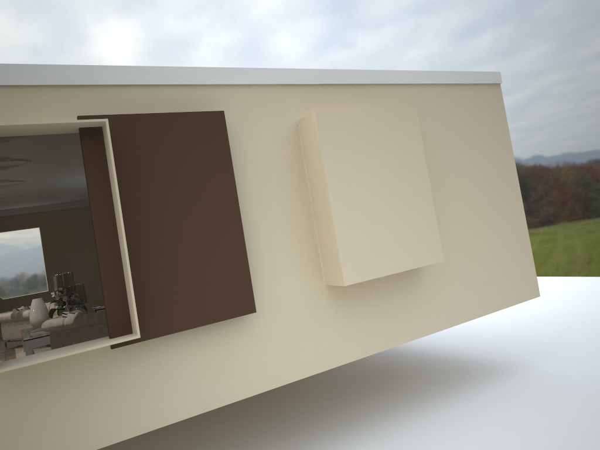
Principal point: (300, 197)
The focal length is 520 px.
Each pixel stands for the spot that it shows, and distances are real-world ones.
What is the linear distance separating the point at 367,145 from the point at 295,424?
277 centimetres

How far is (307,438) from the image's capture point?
4.59 metres

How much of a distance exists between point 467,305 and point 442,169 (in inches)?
51.8

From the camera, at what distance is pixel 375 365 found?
21.0ft

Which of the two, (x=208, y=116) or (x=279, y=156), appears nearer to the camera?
(x=208, y=116)

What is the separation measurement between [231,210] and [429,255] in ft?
5.77

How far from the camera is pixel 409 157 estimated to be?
14.5 ft

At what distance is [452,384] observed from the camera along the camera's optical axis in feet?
17.5

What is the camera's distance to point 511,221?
211 inches

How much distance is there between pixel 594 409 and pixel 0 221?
34.6ft

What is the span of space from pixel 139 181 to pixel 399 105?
99.5 inches

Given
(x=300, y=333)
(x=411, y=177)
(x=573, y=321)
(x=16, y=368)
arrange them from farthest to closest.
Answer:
(x=573, y=321) → (x=411, y=177) → (x=300, y=333) → (x=16, y=368)

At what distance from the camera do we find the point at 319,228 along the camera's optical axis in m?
4.13

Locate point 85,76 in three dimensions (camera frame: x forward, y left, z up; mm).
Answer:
(3434, 1421, 799)

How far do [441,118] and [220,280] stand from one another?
277 cm

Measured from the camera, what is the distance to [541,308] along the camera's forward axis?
7942 millimetres

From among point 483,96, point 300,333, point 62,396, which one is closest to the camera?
point 62,396

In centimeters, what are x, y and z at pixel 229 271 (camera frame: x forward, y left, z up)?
(364, 49, -52)

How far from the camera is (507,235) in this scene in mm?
5302

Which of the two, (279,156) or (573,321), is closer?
(279,156)

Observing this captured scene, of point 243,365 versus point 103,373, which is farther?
point 243,365

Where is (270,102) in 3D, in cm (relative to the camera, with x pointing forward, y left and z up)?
(412, 24, 75)

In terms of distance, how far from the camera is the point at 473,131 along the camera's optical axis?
5.25 metres
